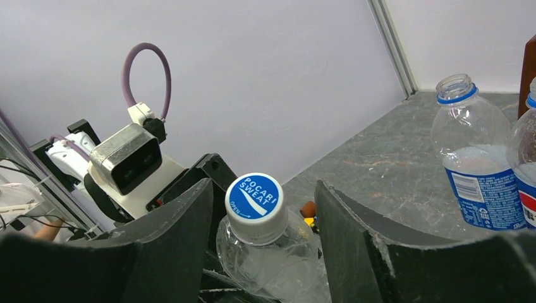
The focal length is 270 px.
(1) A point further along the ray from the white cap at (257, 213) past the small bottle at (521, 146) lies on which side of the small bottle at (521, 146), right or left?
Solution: Right
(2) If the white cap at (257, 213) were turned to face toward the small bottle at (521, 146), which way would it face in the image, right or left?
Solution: Right
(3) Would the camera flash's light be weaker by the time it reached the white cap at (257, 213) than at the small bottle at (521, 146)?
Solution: No
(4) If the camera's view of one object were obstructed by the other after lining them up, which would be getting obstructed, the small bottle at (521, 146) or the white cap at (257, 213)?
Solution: The small bottle
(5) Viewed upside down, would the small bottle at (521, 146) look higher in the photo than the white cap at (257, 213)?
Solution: No
